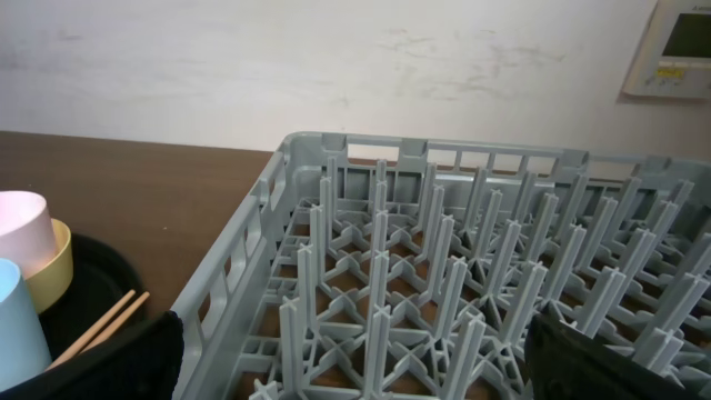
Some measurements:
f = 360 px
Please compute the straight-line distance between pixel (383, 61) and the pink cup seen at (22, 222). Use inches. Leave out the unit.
18.6
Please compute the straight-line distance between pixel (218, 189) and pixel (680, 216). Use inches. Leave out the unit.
23.4
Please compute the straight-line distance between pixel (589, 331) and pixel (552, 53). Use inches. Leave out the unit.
16.3
